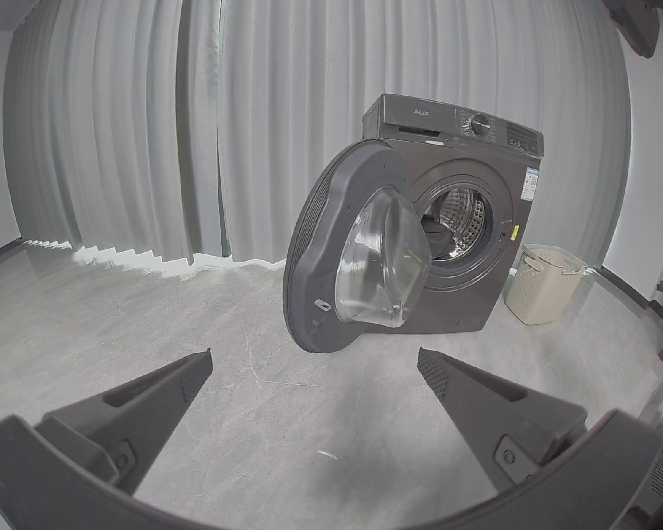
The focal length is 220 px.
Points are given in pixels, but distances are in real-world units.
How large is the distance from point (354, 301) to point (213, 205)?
1.095 meters

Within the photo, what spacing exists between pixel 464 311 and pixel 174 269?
5.139 ft

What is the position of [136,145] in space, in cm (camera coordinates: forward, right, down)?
(78.8, -103.3, -62.4)

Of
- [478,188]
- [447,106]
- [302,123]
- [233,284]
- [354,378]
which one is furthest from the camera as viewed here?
[233,284]

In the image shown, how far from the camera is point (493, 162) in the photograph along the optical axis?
1.766ft

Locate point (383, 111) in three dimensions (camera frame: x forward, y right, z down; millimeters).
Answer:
(485, 144, -398)

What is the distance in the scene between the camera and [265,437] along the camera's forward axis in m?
0.493

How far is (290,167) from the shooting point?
1.072 meters

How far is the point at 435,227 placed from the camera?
0.843 m

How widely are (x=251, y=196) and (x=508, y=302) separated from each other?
1.558 meters

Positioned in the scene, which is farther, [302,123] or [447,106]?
[302,123]

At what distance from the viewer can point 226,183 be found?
104.5cm

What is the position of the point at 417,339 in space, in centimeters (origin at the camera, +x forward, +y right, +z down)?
(86.1, 35.6, 31.0)

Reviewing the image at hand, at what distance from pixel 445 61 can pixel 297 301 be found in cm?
134.2

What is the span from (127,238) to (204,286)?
769 millimetres

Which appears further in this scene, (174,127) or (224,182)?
(224,182)

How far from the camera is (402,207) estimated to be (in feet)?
1.285

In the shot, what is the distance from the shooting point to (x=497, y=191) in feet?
1.938

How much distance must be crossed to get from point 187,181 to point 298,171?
60.9 cm

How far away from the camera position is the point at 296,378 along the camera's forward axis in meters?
0.677

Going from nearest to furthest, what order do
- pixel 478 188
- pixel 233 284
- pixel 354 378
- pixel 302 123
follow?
1. pixel 478 188
2. pixel 354 378
3. pixel 302 123
4. pixel 233 284

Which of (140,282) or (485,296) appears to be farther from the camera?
(140,282)

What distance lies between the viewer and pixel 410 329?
2.812 feet
